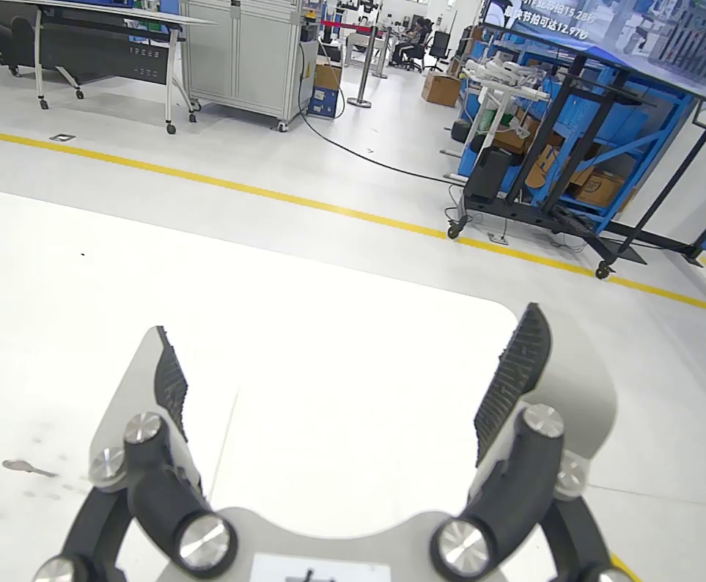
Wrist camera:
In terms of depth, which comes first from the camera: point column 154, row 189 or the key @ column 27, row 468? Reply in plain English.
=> Of point column 154, row 189 and the key @ column 27, row 468, the one in front from the camera's view is the key @ column 27, row 468.
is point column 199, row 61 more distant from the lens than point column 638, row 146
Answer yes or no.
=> Yes.
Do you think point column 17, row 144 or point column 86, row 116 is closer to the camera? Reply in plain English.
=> Looking at point column 17, row 144 and point column 86, row 116, the camera sits closer to point column 17, row 144.
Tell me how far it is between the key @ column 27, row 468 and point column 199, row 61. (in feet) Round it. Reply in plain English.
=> The key @ column 27, row 468 and point column 199, row 61 sit about 11 ft from each other.
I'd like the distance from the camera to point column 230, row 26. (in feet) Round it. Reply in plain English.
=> In camera coordinates, point column 230, row 26 has a depth of 9 ft.
